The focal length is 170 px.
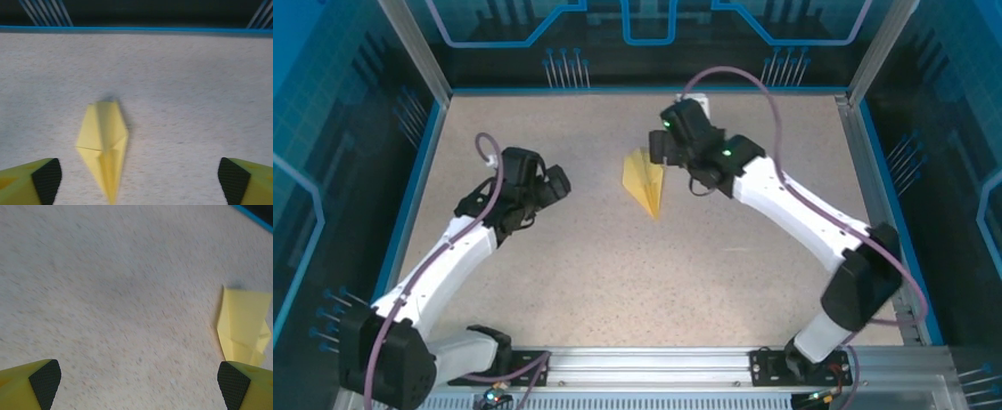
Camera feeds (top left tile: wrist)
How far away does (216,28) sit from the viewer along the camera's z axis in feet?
1.487

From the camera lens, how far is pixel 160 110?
1.193 feet

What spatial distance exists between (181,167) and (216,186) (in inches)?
2.60

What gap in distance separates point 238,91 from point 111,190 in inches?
13.20

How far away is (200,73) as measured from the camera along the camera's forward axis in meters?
0.396

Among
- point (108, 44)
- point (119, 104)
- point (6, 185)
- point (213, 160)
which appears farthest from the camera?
point (108, 44)

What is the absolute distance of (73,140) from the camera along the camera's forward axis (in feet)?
1.142

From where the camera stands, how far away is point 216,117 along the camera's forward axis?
349mm

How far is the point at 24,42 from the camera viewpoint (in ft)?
1.560

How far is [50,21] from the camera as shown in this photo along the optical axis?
496 millimetres

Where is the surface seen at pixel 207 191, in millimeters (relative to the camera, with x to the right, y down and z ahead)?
(125, 158, 293)

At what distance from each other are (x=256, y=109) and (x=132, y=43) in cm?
32.7

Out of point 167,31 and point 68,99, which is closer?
point 68,99

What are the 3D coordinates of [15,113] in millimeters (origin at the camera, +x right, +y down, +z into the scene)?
(-277, 24, 383)

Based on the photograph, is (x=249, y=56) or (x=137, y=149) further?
(x=249, y=56)

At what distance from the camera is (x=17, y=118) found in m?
0.377

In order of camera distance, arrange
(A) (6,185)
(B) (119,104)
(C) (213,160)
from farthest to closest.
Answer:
1. (B) (119,104)
2. (C) (213,160)
3. (A) (6,185)

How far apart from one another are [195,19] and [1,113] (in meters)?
0.532

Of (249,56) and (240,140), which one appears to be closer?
(240,140)

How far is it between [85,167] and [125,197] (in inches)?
3.70

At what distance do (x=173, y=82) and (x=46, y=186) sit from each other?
0.346 metres

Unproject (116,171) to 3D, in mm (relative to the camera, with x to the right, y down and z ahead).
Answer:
(-36, 124, 302)

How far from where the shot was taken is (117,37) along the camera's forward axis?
0.462m
